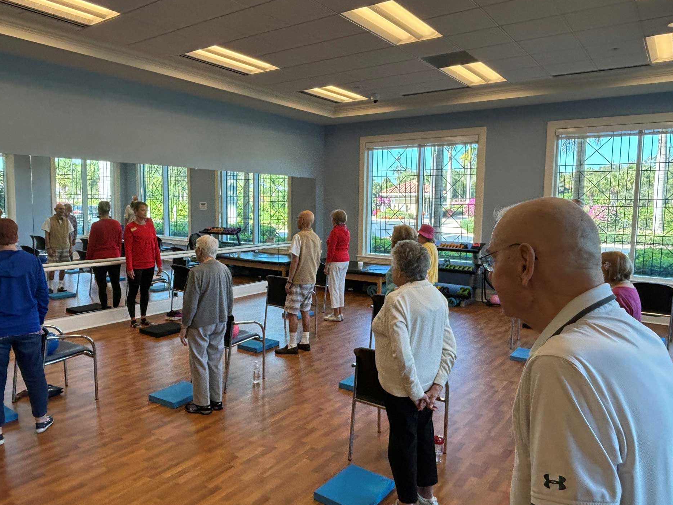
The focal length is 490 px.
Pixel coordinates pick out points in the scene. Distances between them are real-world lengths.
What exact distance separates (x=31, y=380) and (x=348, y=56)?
4.47 metres

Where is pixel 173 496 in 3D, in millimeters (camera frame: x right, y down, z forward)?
(-904, 1352, 2687)

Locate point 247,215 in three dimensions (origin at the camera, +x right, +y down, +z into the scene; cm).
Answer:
(-159, -65, 860)

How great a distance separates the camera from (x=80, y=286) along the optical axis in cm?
606

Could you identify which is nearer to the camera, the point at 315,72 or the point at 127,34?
the point at 127,34

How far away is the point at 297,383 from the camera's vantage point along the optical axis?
4.42 metres

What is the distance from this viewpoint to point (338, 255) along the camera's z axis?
6209mm

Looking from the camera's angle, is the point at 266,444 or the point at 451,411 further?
the point at 451,411

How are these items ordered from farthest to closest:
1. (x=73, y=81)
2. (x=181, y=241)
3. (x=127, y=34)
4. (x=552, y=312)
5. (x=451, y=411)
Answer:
1. (x=181, y=241)
2. (x=73, y=81)
3. (x=127, y=34)
4. (x=451, y=411)
5. (x=552, y=312)

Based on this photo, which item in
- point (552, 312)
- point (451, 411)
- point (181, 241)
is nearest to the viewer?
point (552, 312)

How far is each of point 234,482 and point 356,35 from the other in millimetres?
4143

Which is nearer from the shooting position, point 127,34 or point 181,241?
point 127,34

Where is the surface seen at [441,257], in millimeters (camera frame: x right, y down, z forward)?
(1990, 85, 9270)

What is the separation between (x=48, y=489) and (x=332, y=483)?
5.26ft

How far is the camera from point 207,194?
7.70m

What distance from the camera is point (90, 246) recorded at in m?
5.95

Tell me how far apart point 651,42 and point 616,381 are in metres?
5.73

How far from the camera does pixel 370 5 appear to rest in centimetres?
413

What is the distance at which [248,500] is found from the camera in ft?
8.77

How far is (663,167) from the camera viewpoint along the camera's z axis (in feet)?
22.9

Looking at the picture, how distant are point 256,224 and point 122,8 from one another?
16.0 ft

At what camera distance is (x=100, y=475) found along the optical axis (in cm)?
287

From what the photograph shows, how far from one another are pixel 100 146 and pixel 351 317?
4.03 meters
